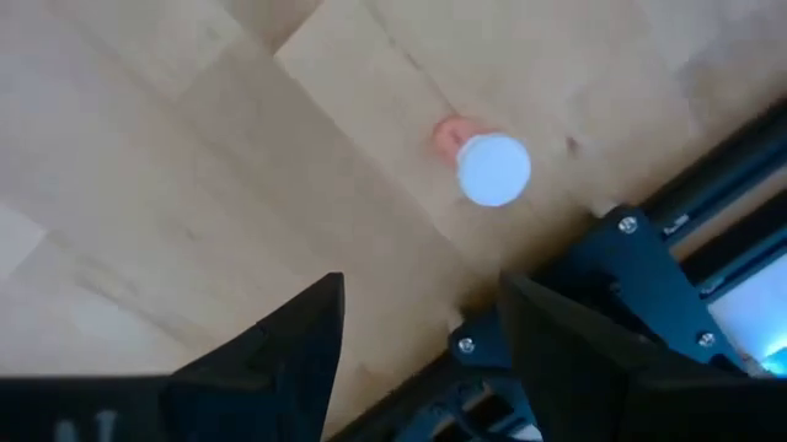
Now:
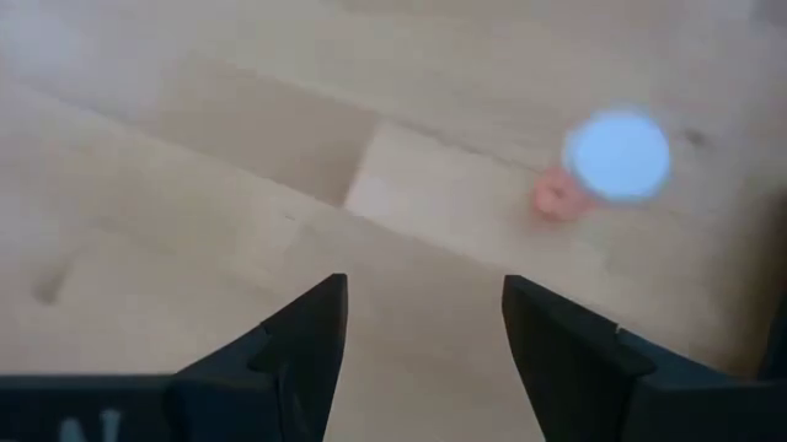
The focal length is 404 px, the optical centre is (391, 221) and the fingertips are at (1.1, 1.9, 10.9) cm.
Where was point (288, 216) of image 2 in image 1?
[213, 35]
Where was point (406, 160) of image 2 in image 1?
[349, 40]
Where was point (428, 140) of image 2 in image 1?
[375, 27]
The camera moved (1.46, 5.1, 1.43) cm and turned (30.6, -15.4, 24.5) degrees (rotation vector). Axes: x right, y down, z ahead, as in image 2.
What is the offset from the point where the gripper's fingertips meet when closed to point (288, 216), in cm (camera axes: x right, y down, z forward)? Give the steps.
Match in image 1: (213, 35)
Lens distortion: small
With the camera's turn undone = (213, 35) rotated by (-30.6, 15.4, -24.5) degrees = (327, 319)
Shift in y = 319 - 216 = 103 px
Pixels from centre = 319 - 221 = 98 px
Depth = (focal length · move down - pixels from centre · move ahead) / shift = (404 · 5.1 - 98 · 1.43) / 103 = (2060.4 - 140.14) / 103 = 1920.26 / 103 = 18.6 cm
Right of the camera = (x - centre x) · depth / focal length = (288 - 391) · 18.6 / 404 = -4.7 cm
Down from the camera = (y - centre y) · depth / focal length = (216 - 221) · 18.6 / 404 = -0.2 cm
From the fingertips = (right, down, depth) - fingertips = (-4.7, -0.2, 18.6) - (1.1, 1.9, 10.9) = (-5.8, -2.1, 7.7) cm
Between the fingers? no
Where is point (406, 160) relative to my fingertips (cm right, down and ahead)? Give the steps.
Match in image 1: (349, 40)
Lens distortion: small
With the camera's turn undone = (349, 40) rotated by (-30.6, 15.4, -24.5) degrees = (435, 270)
Shift in y = 270 - 160 = 110 px
Pixels from centre = 270 - 221 = 49 px
Depth = (focal length · move down - pixels from centre · move ahead) / shift = (404 · 5.1 - 49 · 1.43) / 110 = (2060.4 - 70.07) / 110 = 1990.33 / 110 = 18.1 cm
Right of the camera = (x - centre x) · depth / focal length = (406 - 391) · 18.1 / 404 = 0.7 cm
Down from the camera = (y - centre y) · depth / focal length = (160 - 221) · 18.1 / 404 = -2.7 cm
From the fingertips = (right, down, depth) - fingertips = (0.7, -2.7, 18.1) - (1.1, 1.9, 10.9) = (-0.4, -4.6, 7.2) cm
Between the fingers? no
